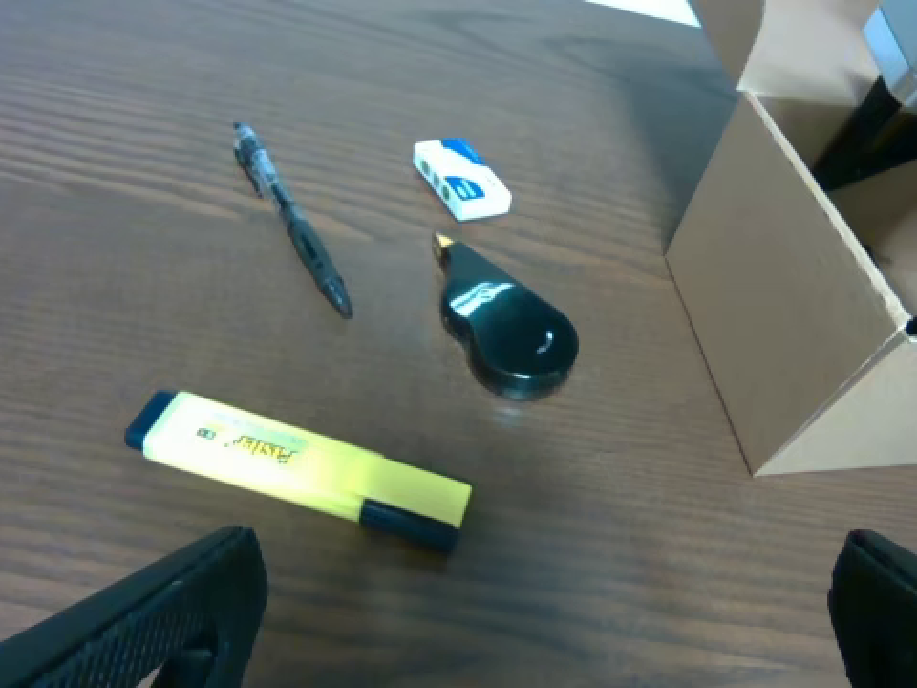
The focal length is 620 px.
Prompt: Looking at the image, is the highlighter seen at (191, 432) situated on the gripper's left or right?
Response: left

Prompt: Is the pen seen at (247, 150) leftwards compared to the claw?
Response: yep

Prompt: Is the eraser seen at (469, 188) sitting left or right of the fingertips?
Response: left

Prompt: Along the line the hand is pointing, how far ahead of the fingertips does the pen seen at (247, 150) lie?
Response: 24.9 centimetres

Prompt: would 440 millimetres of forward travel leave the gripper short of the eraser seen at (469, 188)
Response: nope

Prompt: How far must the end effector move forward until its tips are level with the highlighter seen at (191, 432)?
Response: 10.1 centimetres

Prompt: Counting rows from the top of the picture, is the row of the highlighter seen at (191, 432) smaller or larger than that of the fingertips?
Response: smaller

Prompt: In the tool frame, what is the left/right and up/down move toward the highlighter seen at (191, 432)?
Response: 11.7 centimetres to the left, then 4.5 centimetres down

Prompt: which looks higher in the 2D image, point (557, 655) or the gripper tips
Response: the gripper tips

